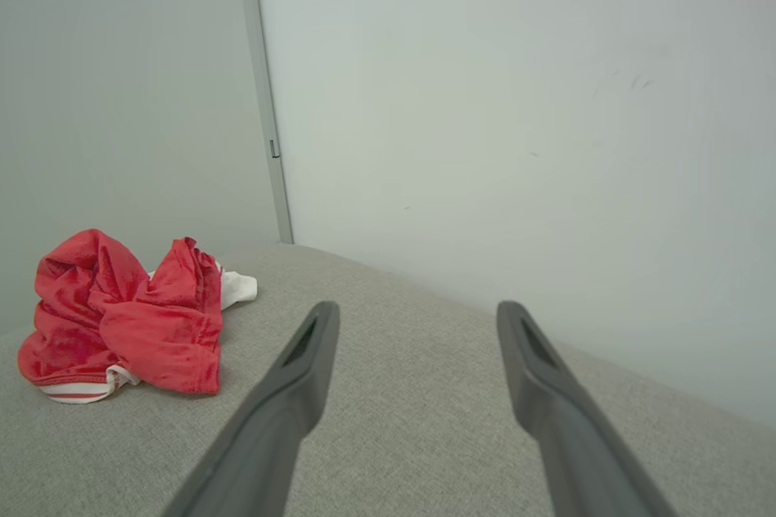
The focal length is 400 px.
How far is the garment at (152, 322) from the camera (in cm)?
34.6
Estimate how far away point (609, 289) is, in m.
0.51
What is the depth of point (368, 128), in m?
0.68
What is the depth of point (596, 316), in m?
0.54
